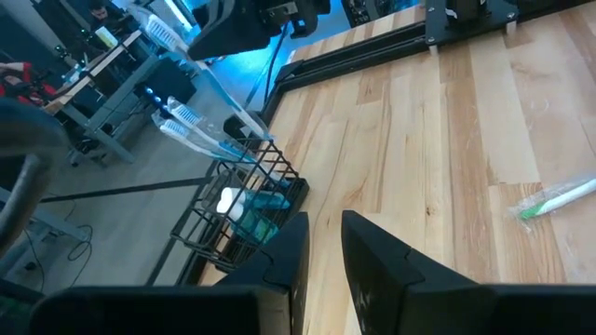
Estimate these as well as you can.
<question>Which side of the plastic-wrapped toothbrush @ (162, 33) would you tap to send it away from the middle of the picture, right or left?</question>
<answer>right</answer>
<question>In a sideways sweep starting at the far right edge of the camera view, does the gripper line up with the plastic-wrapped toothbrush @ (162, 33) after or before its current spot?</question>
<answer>after</answer>
